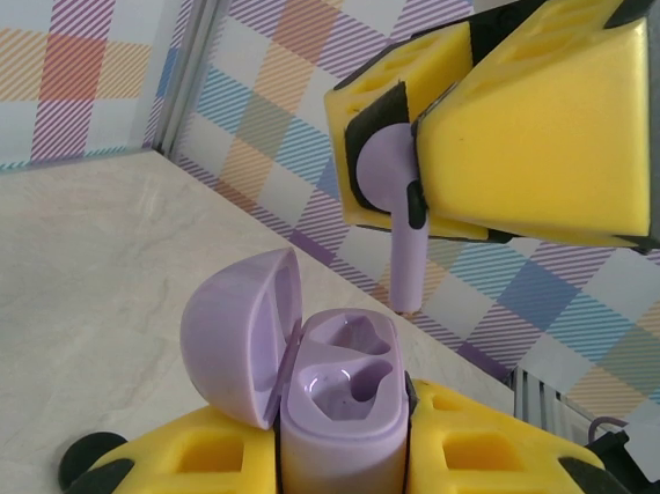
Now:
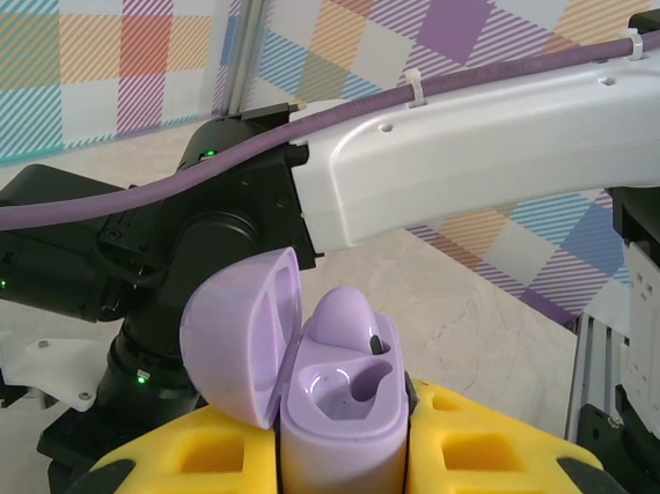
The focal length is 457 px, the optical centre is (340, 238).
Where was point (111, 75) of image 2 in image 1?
[29, 97]
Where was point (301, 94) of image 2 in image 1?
[242, 134]
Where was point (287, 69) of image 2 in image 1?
[228, 108]
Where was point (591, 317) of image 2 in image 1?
[525, 371]
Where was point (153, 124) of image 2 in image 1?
[74, 154]
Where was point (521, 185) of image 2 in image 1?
moved
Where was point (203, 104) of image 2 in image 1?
[133, 136]
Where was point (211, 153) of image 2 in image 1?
moved
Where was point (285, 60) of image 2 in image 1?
[227, 98]
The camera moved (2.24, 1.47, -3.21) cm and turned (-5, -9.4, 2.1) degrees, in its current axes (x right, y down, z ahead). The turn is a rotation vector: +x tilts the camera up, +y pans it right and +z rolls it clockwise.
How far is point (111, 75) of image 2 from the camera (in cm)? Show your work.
Match in image 1: (29, 97)
Lens distortion: small
Corrected for the turn = (29, 97) rotated by (5, 9.4, -2.1) degrees = (116, 77)
Shift in x = 116 - 111 = 5 px, too small to triangulate
Estimated depth ≈ 64.3 cm
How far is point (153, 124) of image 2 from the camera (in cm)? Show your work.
Match in image 1: (74, 154)
Lens distortion: small
Corrected for the turn = (74, 154) rotated by (5, 9.4, -2.1) degrees = (159, 128)
Shift in x = 159 - 153 = 6 px, too small to triangulate
Estimated depth ≈ 75.9 cm
